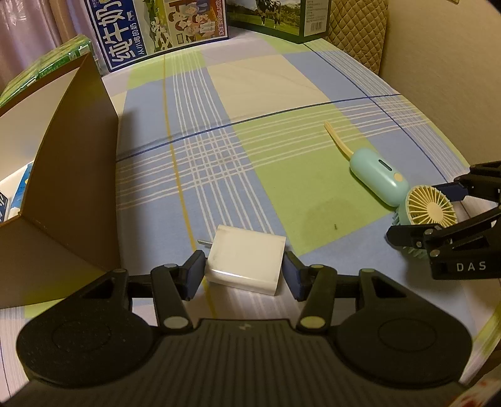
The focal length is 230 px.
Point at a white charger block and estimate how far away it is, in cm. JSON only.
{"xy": [244, 259], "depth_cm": 15.0}
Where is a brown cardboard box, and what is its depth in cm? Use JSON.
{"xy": [61, 240], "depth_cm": 10.2}
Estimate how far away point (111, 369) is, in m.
0.036
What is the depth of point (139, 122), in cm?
28.7
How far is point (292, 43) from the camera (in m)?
0.420
